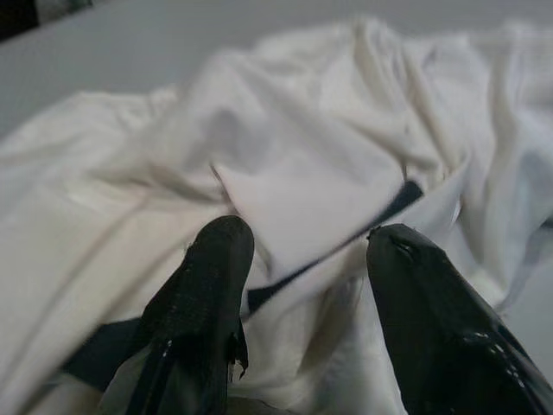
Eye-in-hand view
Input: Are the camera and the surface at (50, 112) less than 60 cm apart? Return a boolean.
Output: True
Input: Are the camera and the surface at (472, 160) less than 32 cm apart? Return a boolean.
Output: True
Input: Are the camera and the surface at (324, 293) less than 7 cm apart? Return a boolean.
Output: False
